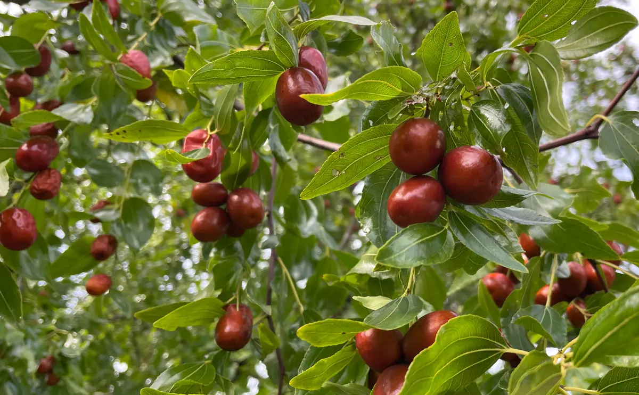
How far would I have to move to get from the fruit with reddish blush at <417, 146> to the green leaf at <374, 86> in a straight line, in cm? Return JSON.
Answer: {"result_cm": 3.0}
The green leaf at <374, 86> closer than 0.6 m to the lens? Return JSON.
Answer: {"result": true}
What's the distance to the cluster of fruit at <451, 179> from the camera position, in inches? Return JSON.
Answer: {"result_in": 11.1}
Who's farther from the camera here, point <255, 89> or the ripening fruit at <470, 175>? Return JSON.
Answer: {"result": "point <255, 89>"}
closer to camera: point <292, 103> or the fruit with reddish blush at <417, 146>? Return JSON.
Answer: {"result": "fruit with reddish blush at <417, 146>"}
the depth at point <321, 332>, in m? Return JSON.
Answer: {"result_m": 0.287}
